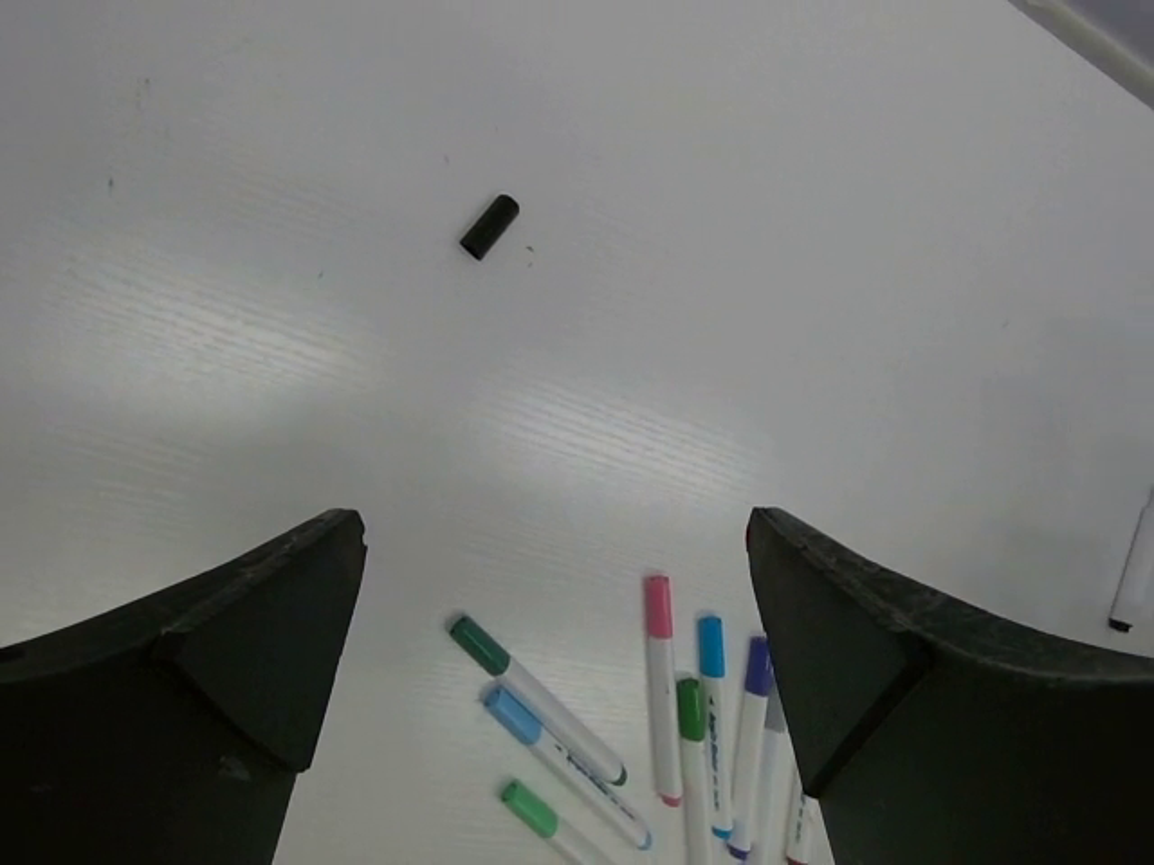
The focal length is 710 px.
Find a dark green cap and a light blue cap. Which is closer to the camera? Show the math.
Dark green cap: pixel (691, 710), depth ≈ 36.9 cm
Light blue cap: pixel (502, 703), depth ≈ 33.0 cm
Depths: 33.0 < 36.9
Answer: light blue cap
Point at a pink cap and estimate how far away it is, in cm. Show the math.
Pixel: (659, 604)
Opposite edges: (658, 575), (658, 637)
Apparent size = 637 - 575 = 62 px
Real size ≈ 3.2 cm
Depth = focal length * real size / apparent size = 710 * 3.2 / 62 = 36.6 cm
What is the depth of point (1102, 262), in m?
0.48
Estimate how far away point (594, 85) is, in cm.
34.0
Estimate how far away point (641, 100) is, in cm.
35.0
